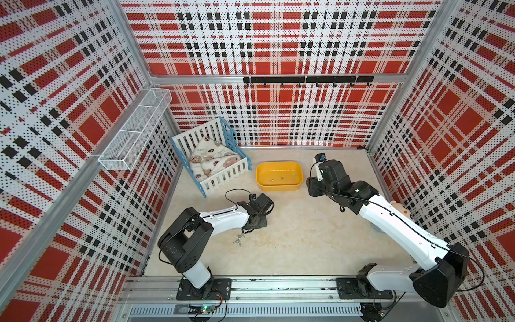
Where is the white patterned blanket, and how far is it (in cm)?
(208, 156), 116.7 cm
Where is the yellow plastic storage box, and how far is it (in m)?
(271, 176), 1.089 m
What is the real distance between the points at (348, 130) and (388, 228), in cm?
83.7
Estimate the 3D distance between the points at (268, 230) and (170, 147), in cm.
72.9
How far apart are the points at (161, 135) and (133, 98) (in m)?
0.253
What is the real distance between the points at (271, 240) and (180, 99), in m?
0.837
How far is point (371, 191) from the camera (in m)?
0.526
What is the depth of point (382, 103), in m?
1.045
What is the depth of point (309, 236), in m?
0.884
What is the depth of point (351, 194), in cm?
52.0
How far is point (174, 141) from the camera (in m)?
1.006
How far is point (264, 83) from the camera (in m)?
0.906
